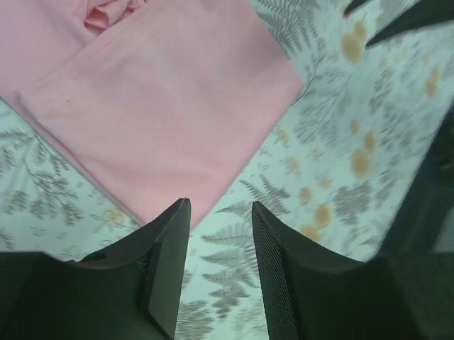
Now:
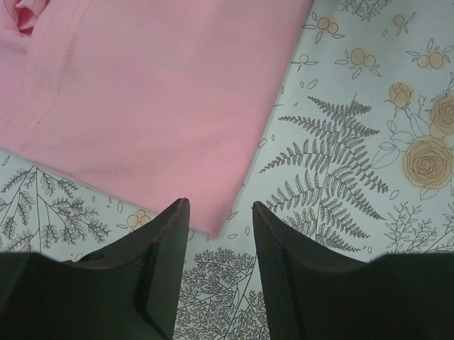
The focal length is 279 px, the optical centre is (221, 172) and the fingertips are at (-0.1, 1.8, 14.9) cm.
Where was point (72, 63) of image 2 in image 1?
[117, 71]
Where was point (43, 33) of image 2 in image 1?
[110, 40]
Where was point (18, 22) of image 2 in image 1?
[87, 16]
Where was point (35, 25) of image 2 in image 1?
[107, 29]
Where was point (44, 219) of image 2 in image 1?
[18, 184]
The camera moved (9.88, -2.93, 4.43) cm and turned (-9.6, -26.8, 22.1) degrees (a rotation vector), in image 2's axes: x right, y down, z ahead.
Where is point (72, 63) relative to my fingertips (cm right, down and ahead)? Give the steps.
Match in image 1: (117, 71)
Lens distortion: small
With the camera's turn undone = (117, 71) rotated by (9.6, 26.8, -22.1) degrees = (209, 49)
Shift in x = 209 − 72 = 137 px
Pixels from centre = 209 − 221 = -12 px
Depth = (focal length × move right − pixels from centre × move ahead) / shift = (279 × 9.88 − (-12) × 4.43) / 137 = (2756.52 − (-53.16)) / 137 = 2809.68 / 137 = 20.5 cm
Right of the camera ≈ -11.1 cm
Down from the camera ≈ -8.1 cm
From the fingertips = (right, down, depth) − fingertips = (-11.1, -8.1, 20.5) − (-0.1, 1.8, 14.9) = (-11.0, -9.9, 5.6) cm
Between the fingers? no
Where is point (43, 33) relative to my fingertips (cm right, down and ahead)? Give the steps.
Match in image 1: (110, 40)
Lens distortion: small
With the camera's turn undone = (110, 40) rotated by (9.6, 26.8, -22.1) degrees = (191, 24)
Shift in x = 191 − 43 = 148 px
Pixels from centre = 191 − 221 = -30 px
Depth = (focal length × move right − pixels from centre × move ahead) / shift = (279 × 9.88 − (-30) × 4.43) / 148 = (2756.52 − (-132.9)) / 148 = 2889.42 / 148 = 19.5 cm
Right of the camera ≈ -12.6 cm
Down from the camera ≈ -9.9 cm
From the fingertips = (right, down, depth) − fingertips = (-12.6, -9.9, 19.5) − (-0.1, 1.8, 14.9) = (-12.5, -11.7, 4.6) cm
Between the fingers? no
